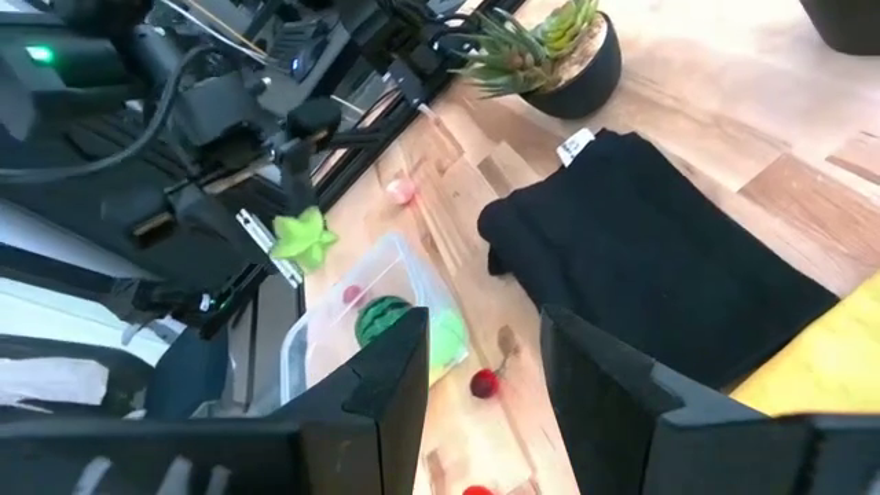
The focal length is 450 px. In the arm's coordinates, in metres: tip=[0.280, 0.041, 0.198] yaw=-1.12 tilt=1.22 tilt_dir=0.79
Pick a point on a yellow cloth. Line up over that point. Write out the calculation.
Yellow cloth: pixel (820, 377)
Where the gripper would land: (742, 488)
Offset right in the image ≈ 0.055 m
Offset up in the image ≈ 0.039 m
Image right, in the arm's axes = (cos(yaw), sin(yaw)) = (cos(-1.12), sin(-1.12)) = (0.436, -0.900)
Image up, in the arm's axes = (-sin(yaw), cos(yaw)) = (0.900, 0.436)
Move = offset right · image right + offset up · image up = 0.055 · (0.436, -0.900) + 0.039 · (0.900, 0.436) = (0.059, -0.032) m
Goal = tip + move = (0.280, 0.041) + (0.059, -0.032) = (0.339, 0.009) m
Distance to move = √(0.059² + (-0.032)²) = 0.067 m
Lined up to begin with (within 0.02 m)? 0.067 ≥ 0.02, so no
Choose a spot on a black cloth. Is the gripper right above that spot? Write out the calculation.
Black cloth: pixel (619, 248)
Where the gripper would land: (742, 488)
Offset right in the image ≈ -0.014 m
Offset up in the image ≈ 0.157 m
Image right, in the arm's axes = (cos(yaw), sin(yaw)) = (cos(-1.12), sin(-1.12)) = (0.436, -0.900)
Image up, in the arm's axes = (-sin(yaw), cos(yaw)) = (0.900, 0.436)
Move = offset right · image right + offset up · image up = -0.014 · (0.436, -0.900) + 0.157 · (0.900, 0.436) = (0.135, 0.081) m
Goal = tip + move = (0.280, 0.041) + (0.135, 0.081) = (0.415, 0.122) m
Distance to move = √(0.135² + 0.081²) = 0.157 m
Lined up (within 0.02 m)? 0.157 ≥ 0.02, so no
